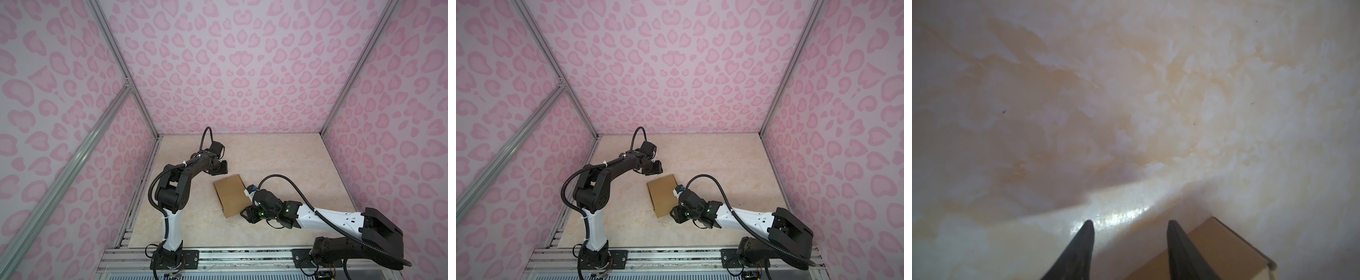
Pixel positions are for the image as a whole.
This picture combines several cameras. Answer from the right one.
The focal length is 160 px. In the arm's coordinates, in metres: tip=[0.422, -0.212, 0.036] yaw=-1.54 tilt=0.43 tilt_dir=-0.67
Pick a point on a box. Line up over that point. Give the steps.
Box: pixel (1227, 249)
Where the gripper would land: (1118, 206)
Gap right in the image ≈ 0.076 m
Gap up in the image ≈ -0.029 m
Image right, in the arm's axes = (cos(yaw), sin(yaw)) = (cos(-1.54), sin(-1.54)) = (0.031, -1.000)
Image up, in the arm's axes = (-sin(yaw), cos(yaw)) = (1.000, 0.031)
Move = gap right × image right + gap up × image up = 0.076 × (0.031, -1.000) + (-0.029) × (1.000, 0.031) = (-0.027, -0.077) m
Goal = tip + move = (0.422, -0.212) + (-0.027, -0.077) = (0.395, -0.289) m
Length of the move = √((-0.027)² + (-0.077)²) = 0.082 m
Lined up before moving (within 0.02 m)? 0.082 ≥ 0.02, so no
